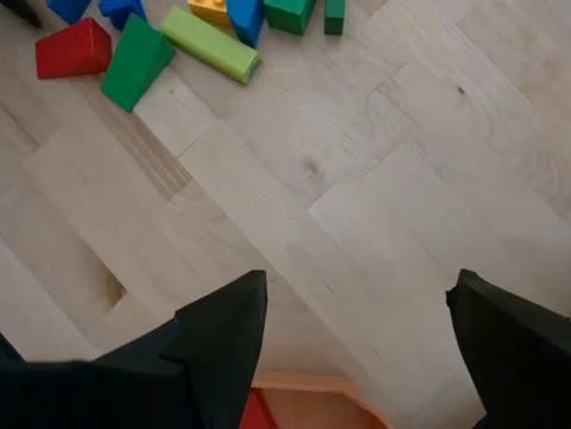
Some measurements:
Looking at the point at (x=189, y=377) and the point at (x=39, y=62), what sits nearer the lens is the point at (x=189, y=377).
Looking at the point at (x=560, y=265) and the point at (x=232, y=348), what sits nearer the lens is the point at (x=232, y=348).
The actual distance between the point at (x=440, y=218) and the point at (x=189, y=377) is close to 26 cm.
The camera sees the point at (x=440, y=218) at a depth of 28 cm.
The range from the camera to the point at (x=497, y=131) is 28 cm.
Seen from the camera, the point at (x=284, y=184) lies at a depth of 30 cm.
From the point at (x=39, y=62) to the point at (x=560, y=265) it is 43 cm.
